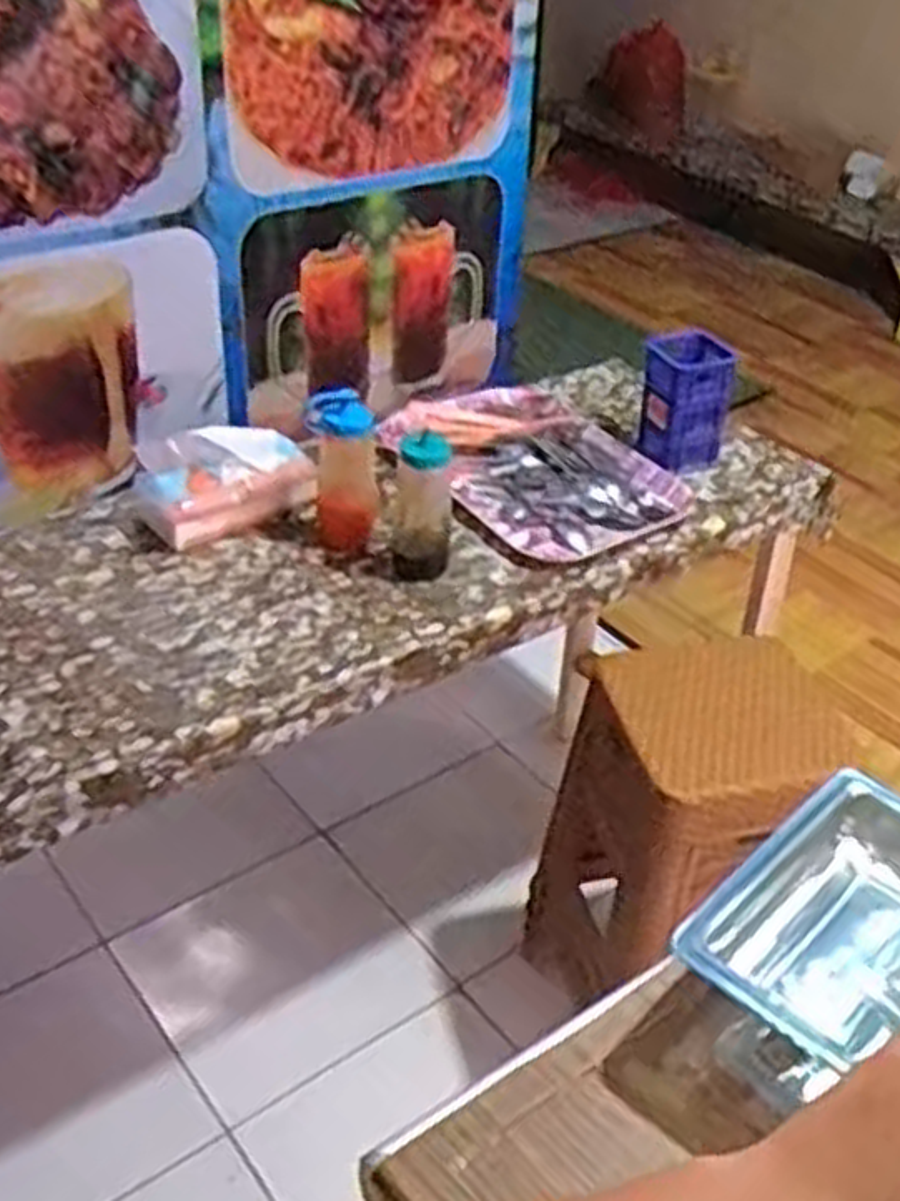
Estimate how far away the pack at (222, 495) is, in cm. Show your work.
Opposite edges: (132, 506), (302, 450)
Real size: about 22.1 cm
Size in the image = sqrt((302 - 132)^2 + (506 - 450)^2) = 179 px
Focal length: about 1220 px
Distance from the camera = focal length * real size / size in the image = 1220 * 22.1 / 179 = 150.6 cm
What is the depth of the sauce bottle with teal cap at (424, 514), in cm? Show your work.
Opposite edges: (427, 430), (417, 581)
Real size: about 17.7 cm
Size in the image = sqrt((427 - 417)^2 + (581 - 430)^2) = 151 px
Distance from the camera = focal length * real size / size in the image = 1220 * 17.7 / 151 = 143.0 cm
